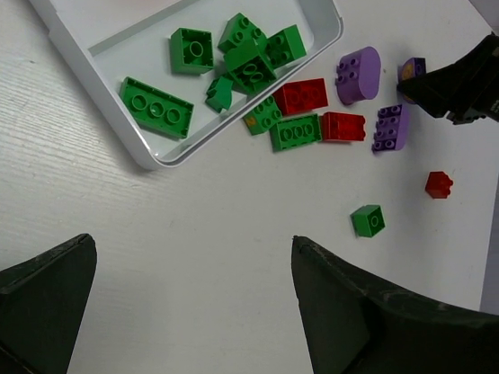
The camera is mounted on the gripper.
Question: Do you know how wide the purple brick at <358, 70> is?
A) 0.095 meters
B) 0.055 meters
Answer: B) 0.055 meters

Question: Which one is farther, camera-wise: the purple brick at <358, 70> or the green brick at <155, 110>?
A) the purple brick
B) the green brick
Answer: A) the purple brick

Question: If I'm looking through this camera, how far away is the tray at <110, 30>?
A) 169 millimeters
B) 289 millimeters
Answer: B) 289 millimeters

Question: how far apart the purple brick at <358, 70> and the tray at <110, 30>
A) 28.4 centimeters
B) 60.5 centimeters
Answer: A) 28.4 centimeters

